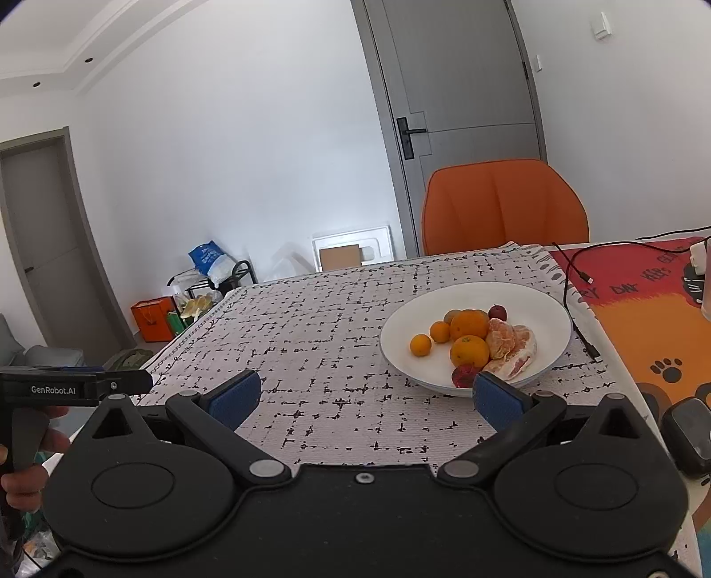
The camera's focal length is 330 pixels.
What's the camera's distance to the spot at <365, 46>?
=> It's 145.6 centimetres away.
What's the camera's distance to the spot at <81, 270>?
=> It's 198.5 centimetres away.
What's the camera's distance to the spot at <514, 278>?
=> It's 49.2 centimetres away.
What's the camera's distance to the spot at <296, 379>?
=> It's 38.2 centimetres away.
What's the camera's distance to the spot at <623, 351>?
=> It's 28.4 centimetres away.
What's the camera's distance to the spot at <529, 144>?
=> It's 154.6 centimetres away.
